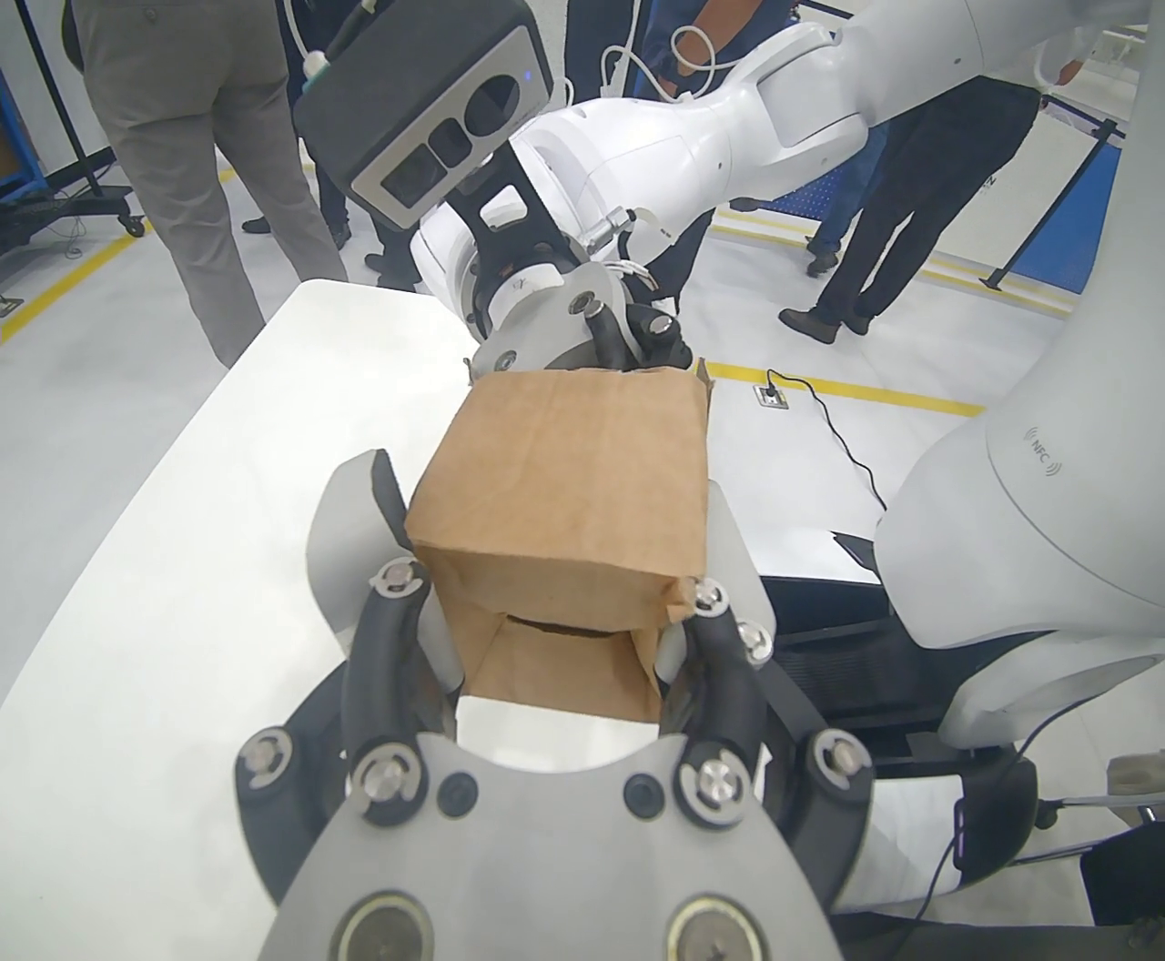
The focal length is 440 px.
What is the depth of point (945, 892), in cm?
50.3
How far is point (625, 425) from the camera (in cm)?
11.8
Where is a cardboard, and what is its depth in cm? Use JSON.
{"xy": [556, 525], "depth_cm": 9.7}
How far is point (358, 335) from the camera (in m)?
0.600
